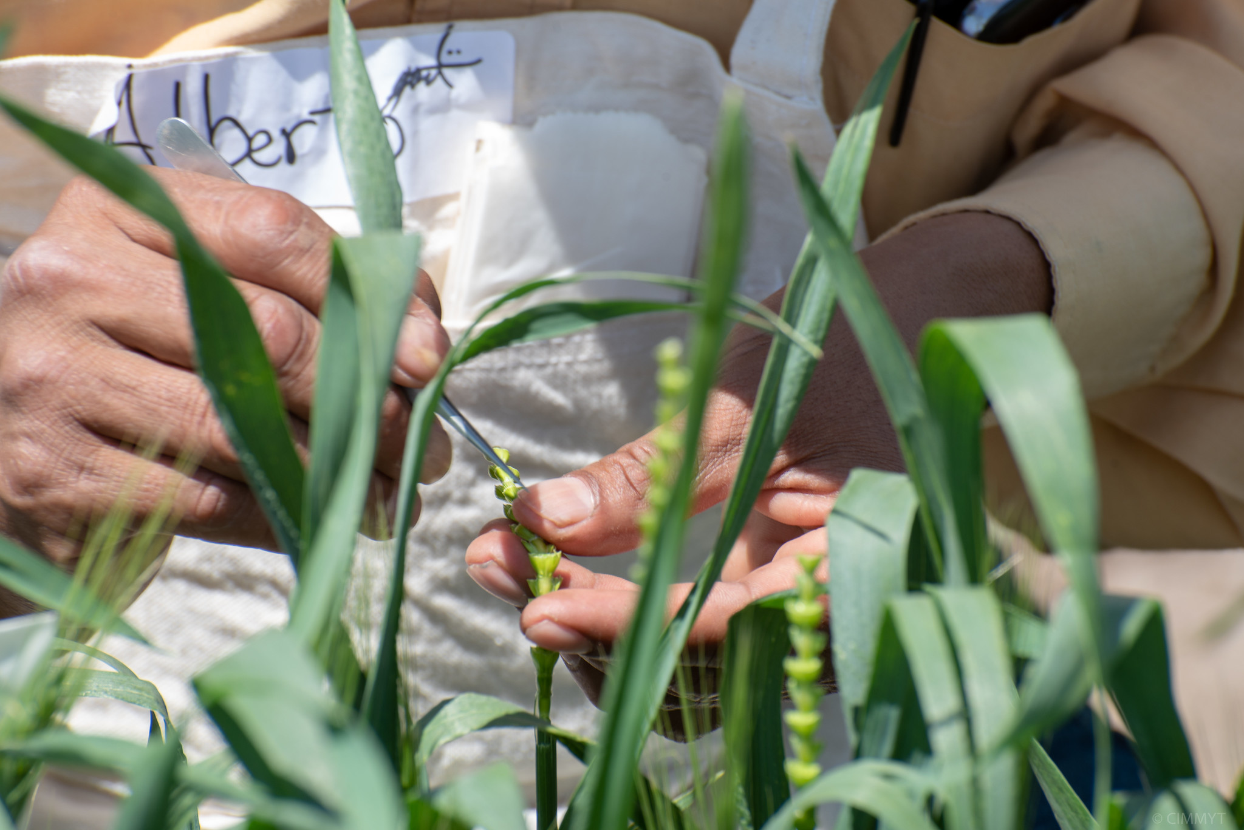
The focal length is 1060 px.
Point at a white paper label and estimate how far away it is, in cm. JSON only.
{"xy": [301, 122], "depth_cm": 30.5}
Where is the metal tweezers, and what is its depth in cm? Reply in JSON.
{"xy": [213, 163], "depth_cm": 21.2}
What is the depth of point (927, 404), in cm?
12.0
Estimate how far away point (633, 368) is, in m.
0.34
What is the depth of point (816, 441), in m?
0.24
